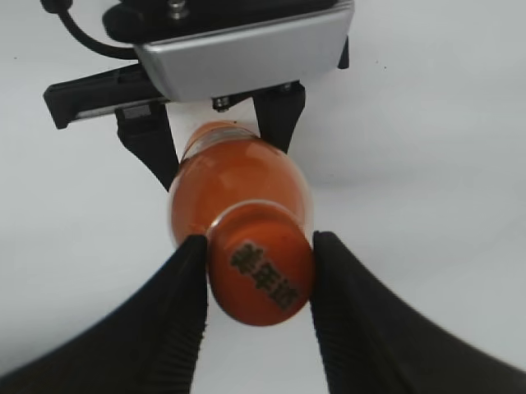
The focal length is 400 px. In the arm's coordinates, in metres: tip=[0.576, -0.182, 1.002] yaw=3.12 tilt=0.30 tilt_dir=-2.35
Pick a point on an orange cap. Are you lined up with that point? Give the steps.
Orange cap: at (261, 277)
Spot straight below the gripper: (260, 266)
Error right in the picture ~ -0.003 m
Error up in the picture ~ 0.002 m
Picture right, in the arm's axes = (cos(yaw), sin(yaw)) = (cos(3.12), sin(3.12)) = (-1.000, 0.022)
Picture up, in the arm's axes = (-sin(yaw), cos(yaw)) = (-0.022, -1.000)
Move = error right * picture right + error up * picture up = -0.003 * (-1.000, 0.022) + 0.002 * (-0.022, -1.000) = (0.003, -0.002) m
New position = tip + move = (0.576, -0.182) + (0.003, -0.002) = (0.579, -0.184) m
Distance to move = sqrt(0.003**2 + (-0.002)**2) = 0.004 m
Lined up (within 0.02 m)? 0.004 < 0.02, so yes
